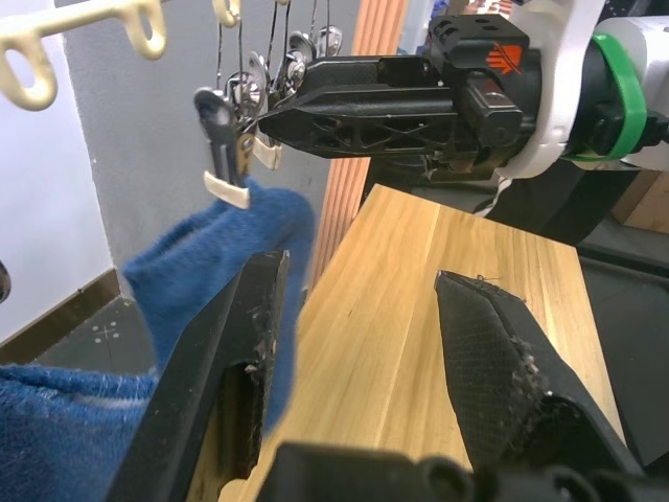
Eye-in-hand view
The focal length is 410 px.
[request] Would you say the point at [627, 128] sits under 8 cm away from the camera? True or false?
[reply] False
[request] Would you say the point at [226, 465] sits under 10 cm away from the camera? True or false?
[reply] True
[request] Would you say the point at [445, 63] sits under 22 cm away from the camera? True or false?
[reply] True
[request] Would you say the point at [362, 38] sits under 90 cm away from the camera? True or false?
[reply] True
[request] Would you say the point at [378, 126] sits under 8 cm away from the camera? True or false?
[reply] False
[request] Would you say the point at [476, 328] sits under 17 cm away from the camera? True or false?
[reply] True
